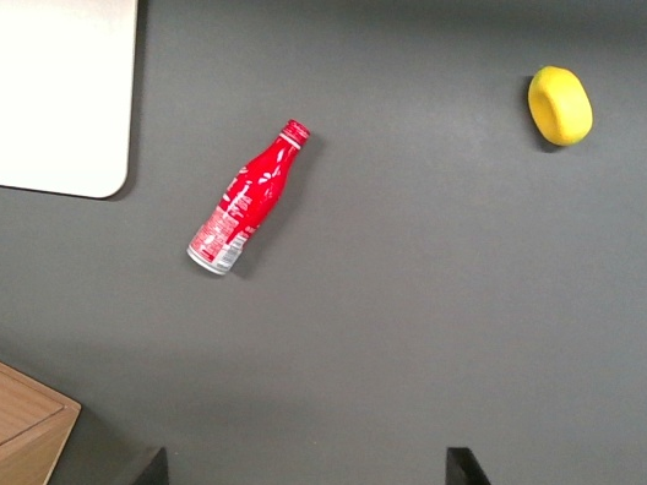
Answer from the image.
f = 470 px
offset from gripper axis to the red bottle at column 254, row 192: 7.5 centimeters to the left, then 11.6 centimeters up
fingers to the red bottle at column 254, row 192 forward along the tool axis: 36.6 centimeters
